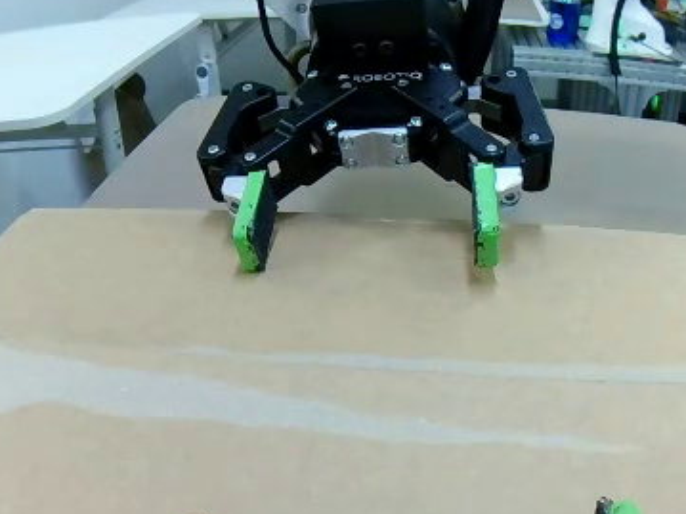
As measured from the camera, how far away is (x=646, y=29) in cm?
151.8

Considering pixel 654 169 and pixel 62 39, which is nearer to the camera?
pixel 654 169

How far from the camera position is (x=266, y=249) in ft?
0.896

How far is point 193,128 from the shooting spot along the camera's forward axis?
71.3cm

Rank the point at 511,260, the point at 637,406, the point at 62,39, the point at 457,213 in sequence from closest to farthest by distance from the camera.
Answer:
the point at 637,406, the point at 511,260, the point at 457,213, the point at 62,39

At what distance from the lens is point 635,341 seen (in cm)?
22.2

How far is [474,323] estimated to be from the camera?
0.233m

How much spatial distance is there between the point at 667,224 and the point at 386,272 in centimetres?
34.9

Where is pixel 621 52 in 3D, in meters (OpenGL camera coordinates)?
(0.650, 0.499, -1.502)

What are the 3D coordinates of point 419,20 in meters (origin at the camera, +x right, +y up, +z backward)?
(0.032, 0.103, -0.287)

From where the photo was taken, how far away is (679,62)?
1484mm

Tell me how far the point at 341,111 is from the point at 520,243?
97 millimetres

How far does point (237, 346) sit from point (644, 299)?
15.1cm

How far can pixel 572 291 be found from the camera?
0.812ft

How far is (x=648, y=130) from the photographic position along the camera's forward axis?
2.280ft

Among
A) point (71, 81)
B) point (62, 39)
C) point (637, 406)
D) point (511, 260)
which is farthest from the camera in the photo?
point (62, 39)

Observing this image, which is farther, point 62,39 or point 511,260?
point 62,39

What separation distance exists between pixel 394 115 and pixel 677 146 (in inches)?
19.26

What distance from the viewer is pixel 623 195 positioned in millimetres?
554

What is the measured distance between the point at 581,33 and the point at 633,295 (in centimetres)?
153.8

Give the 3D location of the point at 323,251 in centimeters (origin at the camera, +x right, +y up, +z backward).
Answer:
(-0.8, 0.3, -27.5)

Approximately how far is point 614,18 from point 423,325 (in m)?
1.482

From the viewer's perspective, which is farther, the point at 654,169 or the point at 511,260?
the point at 654,169
